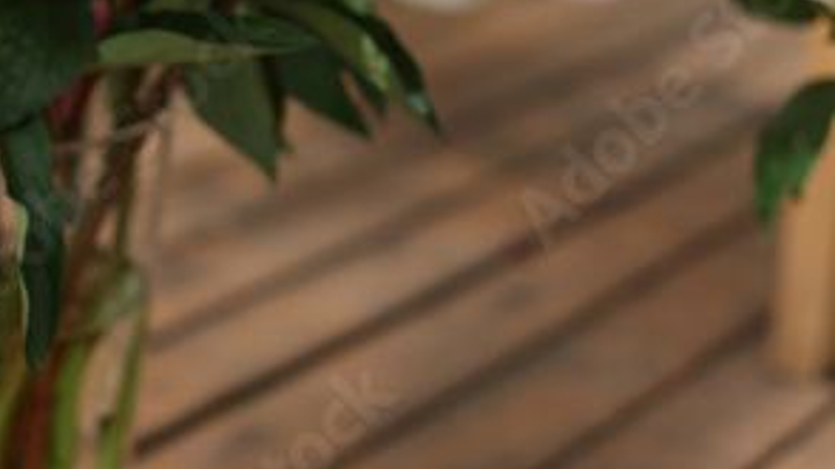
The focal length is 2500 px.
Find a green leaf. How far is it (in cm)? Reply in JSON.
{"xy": [35, 231], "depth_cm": 92.6}
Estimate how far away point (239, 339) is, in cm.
153.6
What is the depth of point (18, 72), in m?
0.93
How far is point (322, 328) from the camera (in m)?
1.56
